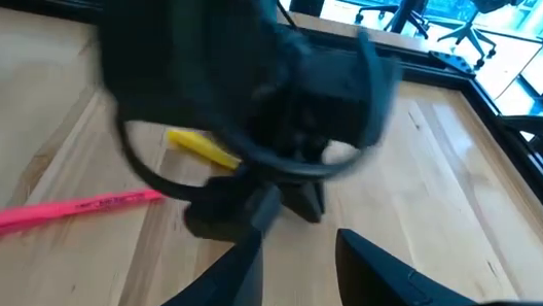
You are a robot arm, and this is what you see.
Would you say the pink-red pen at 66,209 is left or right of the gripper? left
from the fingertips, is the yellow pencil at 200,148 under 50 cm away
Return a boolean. True
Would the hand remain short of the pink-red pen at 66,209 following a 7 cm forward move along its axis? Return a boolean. True
